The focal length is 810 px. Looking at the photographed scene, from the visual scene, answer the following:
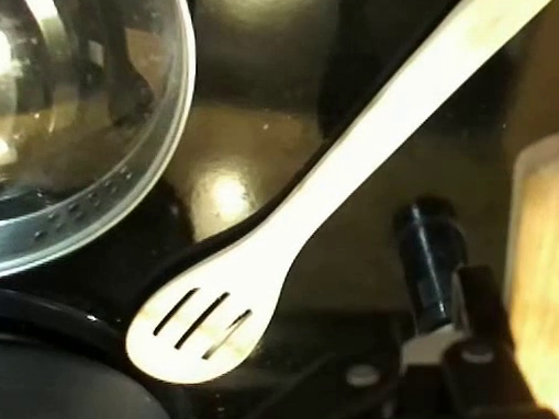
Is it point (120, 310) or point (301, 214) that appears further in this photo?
point (120, 310)

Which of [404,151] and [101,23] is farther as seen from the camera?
[404,151]

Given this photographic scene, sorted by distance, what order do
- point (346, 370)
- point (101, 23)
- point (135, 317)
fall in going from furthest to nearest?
point (135, 317) → point (101, 23) → point (346, 370)

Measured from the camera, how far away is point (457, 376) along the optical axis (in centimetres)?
11.8

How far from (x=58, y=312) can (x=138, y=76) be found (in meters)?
0.154

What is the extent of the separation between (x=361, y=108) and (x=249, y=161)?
5.7 centimetres

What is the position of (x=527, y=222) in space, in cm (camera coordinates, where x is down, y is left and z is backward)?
(0.2, -4.4, -13.9)

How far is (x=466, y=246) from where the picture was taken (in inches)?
15.87

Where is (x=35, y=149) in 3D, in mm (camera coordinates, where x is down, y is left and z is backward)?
(-23, 94, -338)

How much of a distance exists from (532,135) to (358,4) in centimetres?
10.6

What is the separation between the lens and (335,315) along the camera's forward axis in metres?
0.433

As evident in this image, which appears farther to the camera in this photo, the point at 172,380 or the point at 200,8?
the point at 172,380

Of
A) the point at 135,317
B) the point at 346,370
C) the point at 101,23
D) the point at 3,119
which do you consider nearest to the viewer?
the point at 346,370

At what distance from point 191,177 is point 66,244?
0.062m

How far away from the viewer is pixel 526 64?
33.2 cm

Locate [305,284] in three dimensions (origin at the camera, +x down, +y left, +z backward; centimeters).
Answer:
(3.9, -1.4, -41.6)

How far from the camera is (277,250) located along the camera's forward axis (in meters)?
0.378

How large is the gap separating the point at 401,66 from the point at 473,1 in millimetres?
38

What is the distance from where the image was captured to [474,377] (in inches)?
4.61

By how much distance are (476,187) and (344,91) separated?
8.6cm

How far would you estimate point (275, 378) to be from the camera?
468mm

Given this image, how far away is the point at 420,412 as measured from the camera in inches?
4.67

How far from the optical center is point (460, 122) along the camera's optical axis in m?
0.352
